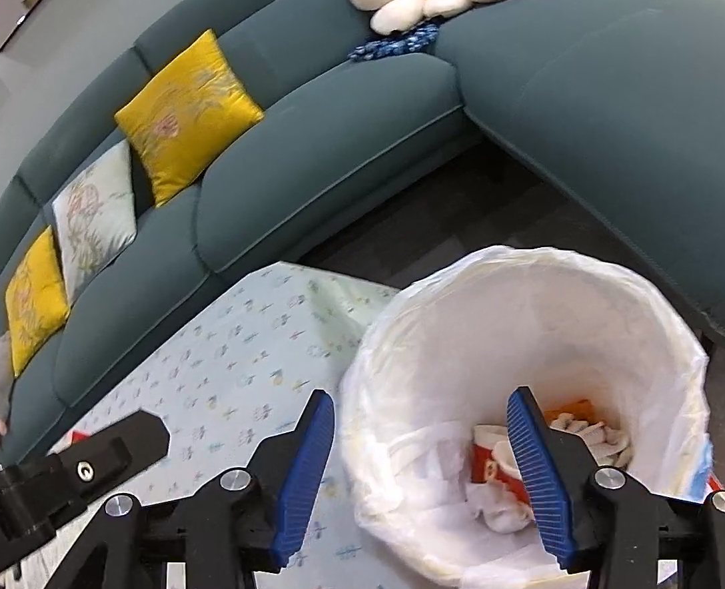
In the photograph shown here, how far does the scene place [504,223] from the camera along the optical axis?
0.97 meters

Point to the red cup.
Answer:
(494,466)

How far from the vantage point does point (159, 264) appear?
0.94 meters

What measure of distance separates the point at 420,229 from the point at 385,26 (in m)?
0.64

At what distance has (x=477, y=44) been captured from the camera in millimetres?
753

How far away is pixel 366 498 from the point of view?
254mm

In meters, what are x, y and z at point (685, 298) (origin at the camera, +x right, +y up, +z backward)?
(0.359, -0.003, -0.362)

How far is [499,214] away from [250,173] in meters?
0.62

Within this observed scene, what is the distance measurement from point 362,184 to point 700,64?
70.5 centimetres

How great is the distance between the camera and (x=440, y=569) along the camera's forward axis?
20.6 centimetres

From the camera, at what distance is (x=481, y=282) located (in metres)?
0.33

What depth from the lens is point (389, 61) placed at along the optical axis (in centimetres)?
90.4

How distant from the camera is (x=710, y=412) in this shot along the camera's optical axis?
19.51 inches

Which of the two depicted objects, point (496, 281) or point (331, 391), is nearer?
point (496, 281)

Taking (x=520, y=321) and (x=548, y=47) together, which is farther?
(x=548, y=47)

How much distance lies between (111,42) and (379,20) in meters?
1.00

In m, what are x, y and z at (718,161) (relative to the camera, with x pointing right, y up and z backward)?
(0.393, 0.155, -0.318)

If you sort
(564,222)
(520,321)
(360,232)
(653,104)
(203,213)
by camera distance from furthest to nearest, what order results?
(360,232)
(203,213)
(564,222)
(653,104)
(520,321)
